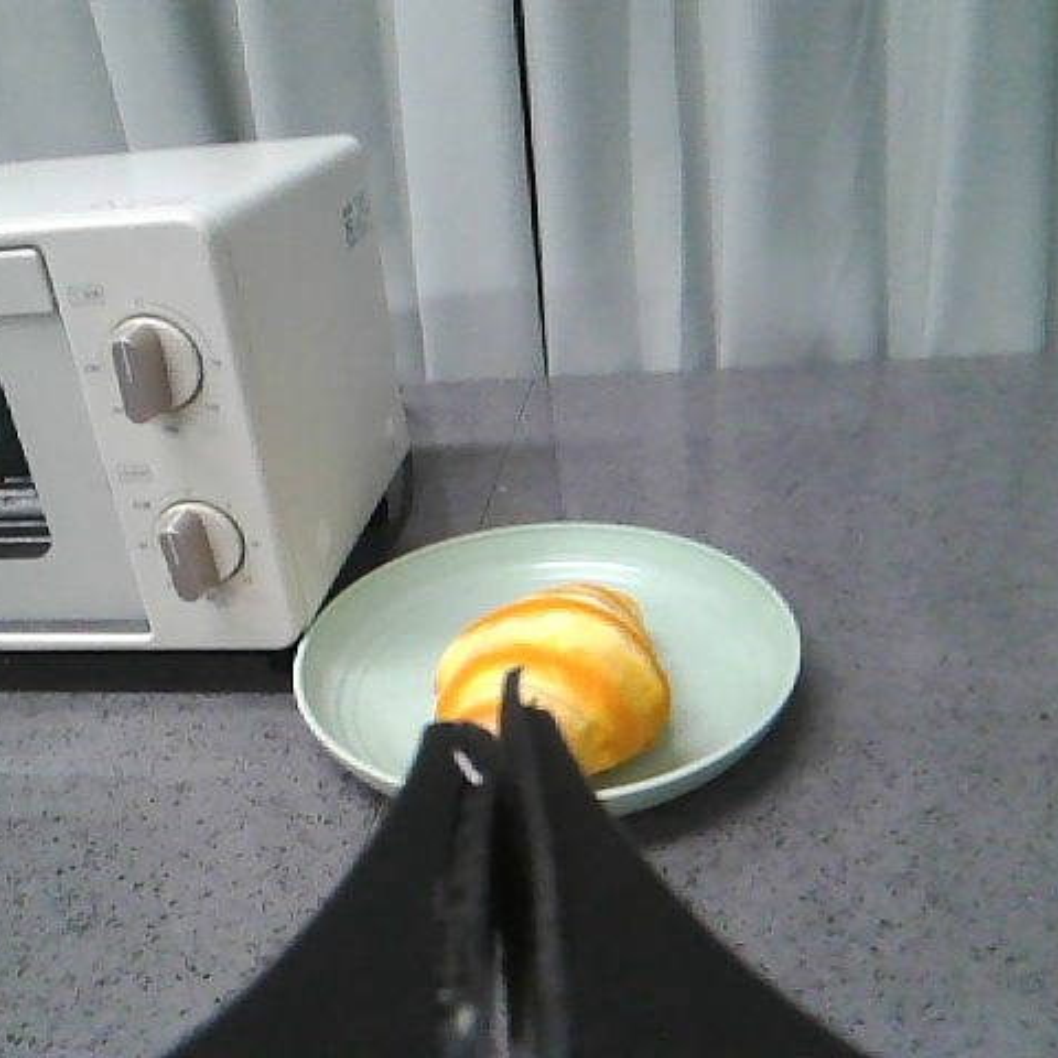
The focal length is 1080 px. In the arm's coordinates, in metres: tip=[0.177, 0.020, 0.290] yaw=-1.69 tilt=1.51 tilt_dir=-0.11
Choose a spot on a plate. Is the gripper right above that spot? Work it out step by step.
Plate: at (721, 622)
Where the gripper would land: below the image
Offset right in the image ≈ 0.075 m
Offset up in the image ≈ 0.301 m
Image right, in the arm's axes = (cos(yaw), sin(yaw)) = (cos(-1.69), sin(-1.69)) = (-0.119, -0.993)
Image up, in the arm's axes = (-sin(yaw), cos(yaw)) = (0.993, -0.119)
Move = offset right · image right + offset up · image up = 0.075 · (-0.119, -0.993) + 0.301 · (0.993, -0.119) = (0.290, -0.110) m
New position = tip + move = (0.177, 0.020) + (0.290, -0.110) = (0.467, -0.090) m
Length of the move = √(0.290² + (-0.110)²) = 0.310 m
Lined up (within 0.02 m)? 0.310 ≥ 0.02, so no
